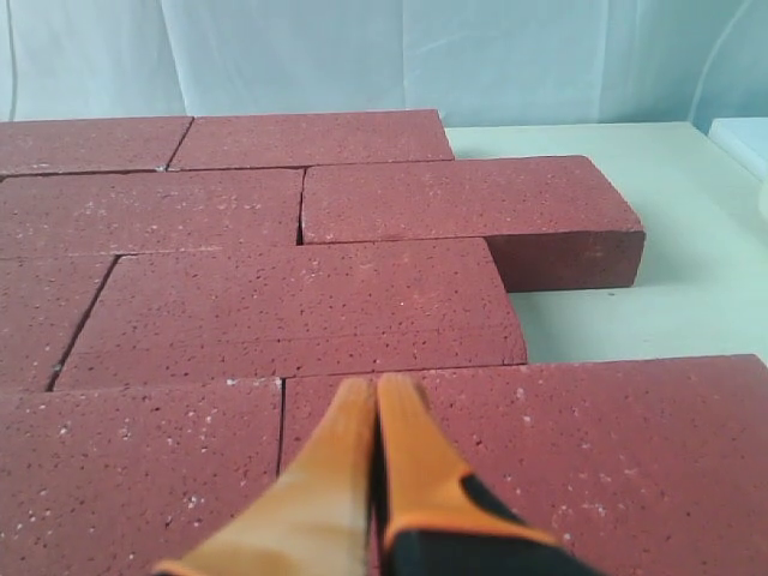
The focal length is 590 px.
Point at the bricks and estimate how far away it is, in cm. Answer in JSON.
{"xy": [289, 306], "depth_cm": 33.6}
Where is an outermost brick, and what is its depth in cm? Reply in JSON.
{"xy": [474, 204], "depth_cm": 42.7}
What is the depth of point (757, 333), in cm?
38.6
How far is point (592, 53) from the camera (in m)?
0.639
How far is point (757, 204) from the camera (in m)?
0.521
